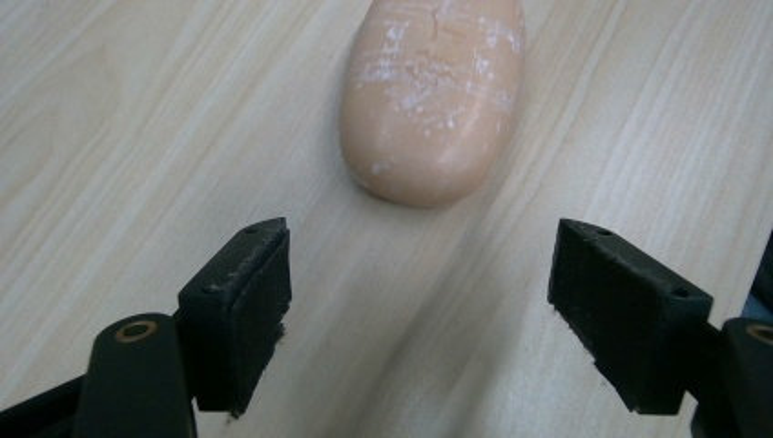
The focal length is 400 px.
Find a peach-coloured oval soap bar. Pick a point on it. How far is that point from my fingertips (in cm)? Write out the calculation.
Where the fingertips would meet: pixel (420, 245), depth ≈ 11.4 cm
Peach-coloured oval soap bar: pixel (436, 62), depth ≈ 12.2 cm
Forward = object depth − fingertip depth = 12.2 − 11.4 = 0.8 cm
Right of the fingertips ≈ 0.6 cm
Down from the fingertips ≈ -5.6 cm
Total distance = √(forward² + right² + down²) = √(0.8² + 0.6² + (-5.6)²) = 5.7 cm
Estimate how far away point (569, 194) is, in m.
0.14
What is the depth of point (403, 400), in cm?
12.8
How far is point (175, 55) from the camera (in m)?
0.15
